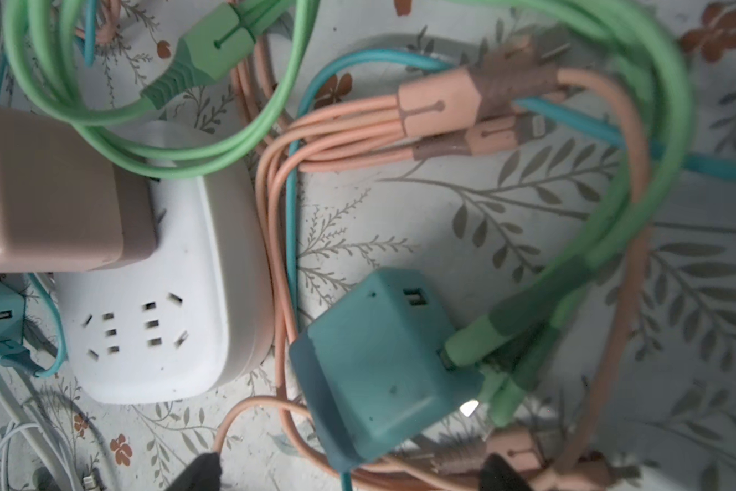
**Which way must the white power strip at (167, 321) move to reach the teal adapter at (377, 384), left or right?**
Right.

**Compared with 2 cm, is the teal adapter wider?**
Yes.

